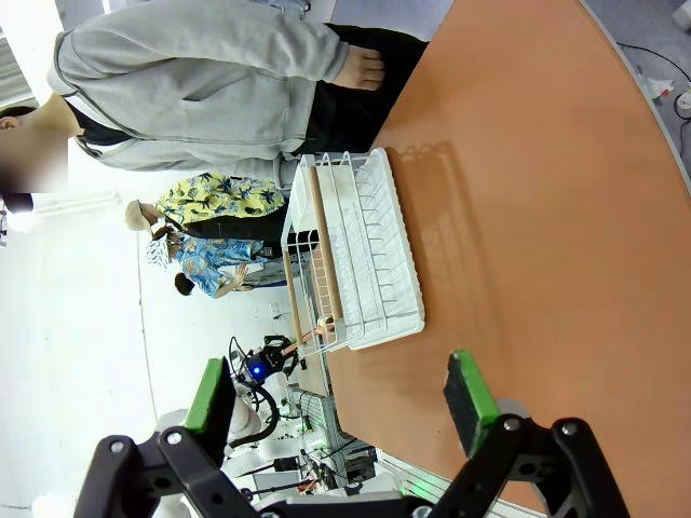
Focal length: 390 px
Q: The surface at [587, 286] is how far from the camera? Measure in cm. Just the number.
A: 29.4
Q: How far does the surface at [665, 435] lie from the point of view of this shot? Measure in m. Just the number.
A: 0.207
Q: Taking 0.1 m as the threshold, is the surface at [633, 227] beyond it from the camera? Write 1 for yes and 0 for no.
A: 1
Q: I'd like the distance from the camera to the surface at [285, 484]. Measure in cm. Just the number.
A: 235.4
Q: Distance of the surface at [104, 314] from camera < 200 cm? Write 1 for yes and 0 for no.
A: 0
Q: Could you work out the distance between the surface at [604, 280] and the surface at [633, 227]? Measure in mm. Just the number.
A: 54
